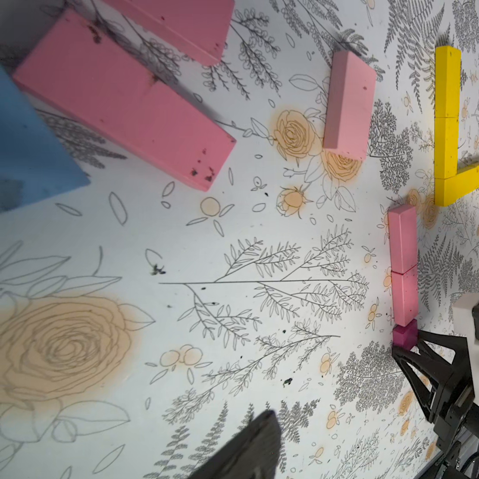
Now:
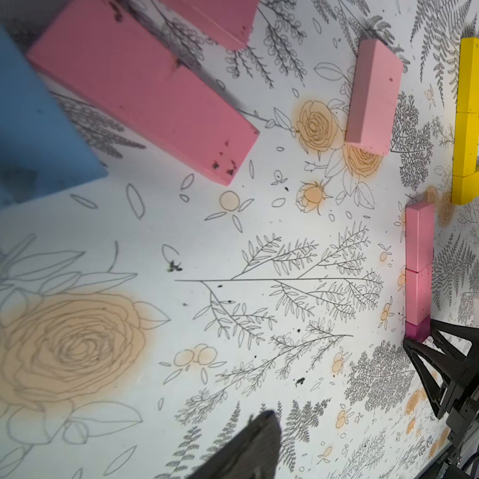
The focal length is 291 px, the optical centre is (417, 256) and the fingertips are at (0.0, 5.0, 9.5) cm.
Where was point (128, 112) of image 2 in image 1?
[108, 125]
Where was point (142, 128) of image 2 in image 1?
[121, 139]
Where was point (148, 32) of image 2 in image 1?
[126, 51]
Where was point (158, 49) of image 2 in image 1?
[136, 67]
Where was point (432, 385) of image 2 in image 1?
[421, 390]
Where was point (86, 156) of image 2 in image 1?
[69, 167]
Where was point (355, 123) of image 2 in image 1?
[332, 130]
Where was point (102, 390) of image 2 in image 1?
[89, 390]
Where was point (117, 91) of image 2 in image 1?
[97, 106]
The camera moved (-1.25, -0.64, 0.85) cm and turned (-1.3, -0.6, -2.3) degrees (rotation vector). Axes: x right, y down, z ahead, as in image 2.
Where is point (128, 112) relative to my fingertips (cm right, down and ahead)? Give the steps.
In image 1: (108, 125)
Lens distortion: small
With the camera's turn undone = (108, 125) rotated by (1.3, 0.6, 2.3) degrees = (117, 106)
Disparity in x = 117 - 128 = -11 px
Pixels from centre = 117 - 417 = -300 px
Depth = (focal length * move right - pixels from centre * move ahead) / disparity = (291 * (-1.25) - (-300) * 0.85) / (-11) = (-363.75 - (-255)) / (-11) = -108.75 / (-11) = 9.9 cm
Right of the camera ~ -9.9 cm
Down from the camera ~ -4.6 cm
From the fingertips = (right, down, depth) - fingertips = (-9.9, -4.6, 9.9) - (0.0, 5.0, 9.5) = (-9.9, -9.6, 0.4) cm
Between the fingers? no
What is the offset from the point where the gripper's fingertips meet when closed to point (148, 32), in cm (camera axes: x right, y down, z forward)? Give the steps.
In image 1: (126, 51)
Lens distortion: small
With the camera's turn undone = (126, 51) rotated by (1.3, 0.6, 2.3) degrees = (136, 32)
Disparity in x = 136 - 148 = -12 px
Pixels from centre = 136 - 417 = -281 px
Depth = (focal length * move right - pixels from centre * move ahead) / disparity = (291 * (-1.25) - (-281) * 0.85) / (-12) = (-363.75 - (-238.85)) / (-12) = -124.9 / (-12) = 10.4 cm
Right of the camera ~ -9.7 cm
Down from the camera ~ -7.5 cm
From the fingertips = (right, down, depth) - fingertips = (-9.7, -7.5, 10.4) - (0.0, 5.0, 9.5) = (-9.7, -12.5, 0.9) cm
Between the fingers? no
